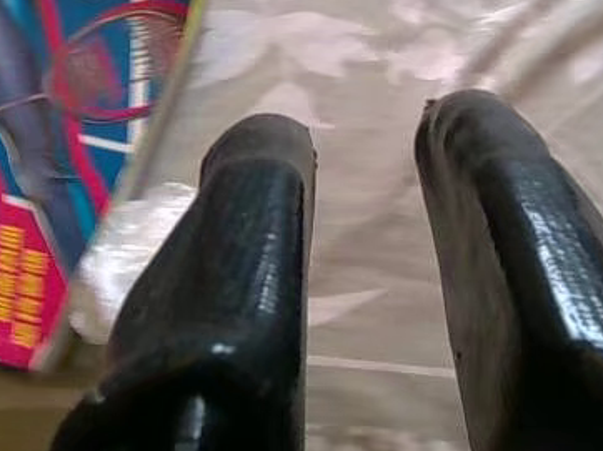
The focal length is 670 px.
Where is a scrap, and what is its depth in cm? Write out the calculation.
Pixel: (130, 253)
Edges: (75, 327), (165, 183)
Apparent size = √((165 - 75)² + (327 - 183)²) = 170 px
Actual size ≈ 5.6 cm
Depth = focal length × actual size / apparent size = 670 × 5.6 / 170 = 22.1 cm
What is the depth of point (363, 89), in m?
0.271
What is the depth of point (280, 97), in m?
0.263
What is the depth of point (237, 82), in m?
0.261
